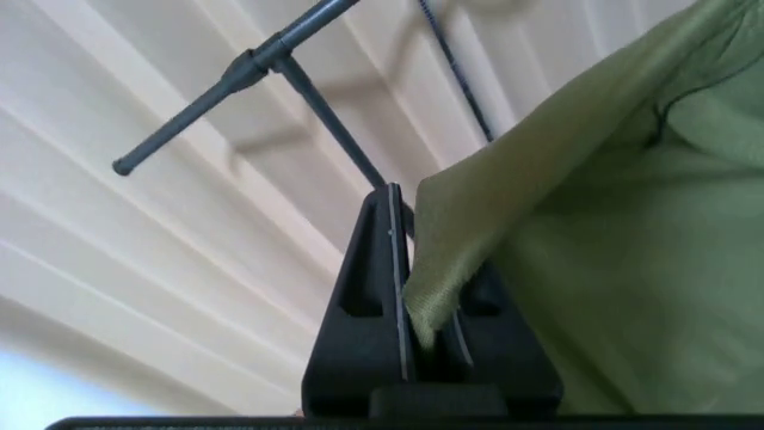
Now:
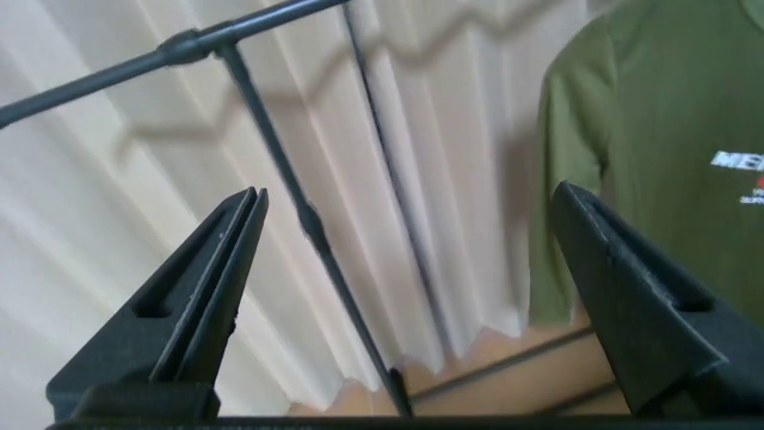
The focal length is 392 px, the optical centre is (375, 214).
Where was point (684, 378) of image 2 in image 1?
on the gripper
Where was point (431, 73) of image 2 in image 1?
[526, 17]
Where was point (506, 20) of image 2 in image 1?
out of view
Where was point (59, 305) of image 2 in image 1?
[219, 294]
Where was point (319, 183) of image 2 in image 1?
[417, 163]
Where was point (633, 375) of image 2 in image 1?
on the gripper
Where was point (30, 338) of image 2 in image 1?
[207, 320]
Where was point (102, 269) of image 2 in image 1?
[242, 265]
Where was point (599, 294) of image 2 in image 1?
on the gripper
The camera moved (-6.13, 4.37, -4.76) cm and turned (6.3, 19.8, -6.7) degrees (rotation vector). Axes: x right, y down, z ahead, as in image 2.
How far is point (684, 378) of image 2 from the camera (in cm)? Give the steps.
Match in image 1: it moves with the camera, so can't triangulate
Depth by eye ≈ 9.0 cm
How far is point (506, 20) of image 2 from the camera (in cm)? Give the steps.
Match in image 1: out of view, so can't triangulate
Depth by eye ≈ 65.6 cm
